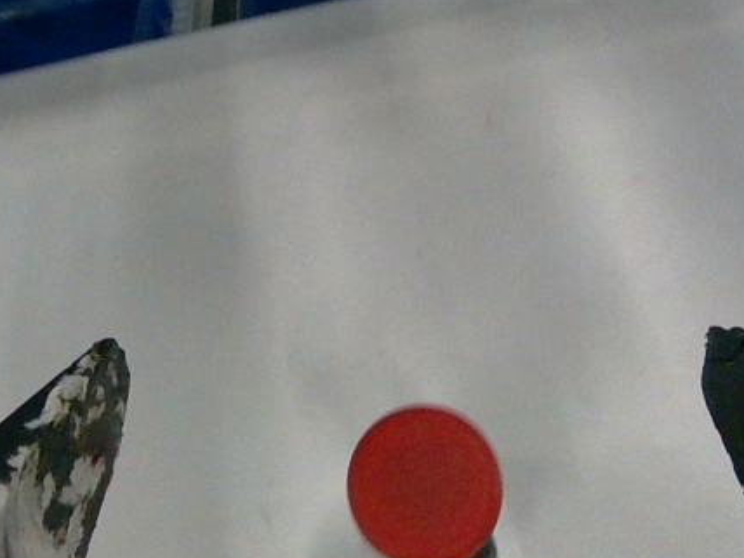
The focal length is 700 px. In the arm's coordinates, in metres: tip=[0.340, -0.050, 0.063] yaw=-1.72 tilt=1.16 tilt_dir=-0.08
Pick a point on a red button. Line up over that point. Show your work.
Red button: at (425, 485)
Spot straight below the gripper: (453, 497)
Offset right in the image ≈ -0.008 m
Offset up in the image ≈ 0.003 m
Image right, in the arm's axes = (cos(yaw), sin(yaw)) = (cos(-1.72), sin(-1.72)) = (-0.149, -0.989)
Image up, in the arm's axes = (-sin(yaw), cos(yaw)) = (0.989, -0.149)
Move = offset right × image right + offset up × image up = -0.008 × (-0.149, -0.989) + 0.003 × (0.989, -0.149) = (0.004, 0.007) m
Target = tip + move = (0.340, -0.050) + (0.004, 0.007) = (0.344, -0.043) m
Length of the move = √(0.004² + 0.007²) = 0.008 m
Lined up to begin with (within 0.02 m)? 0.008 < 0.02, so yes
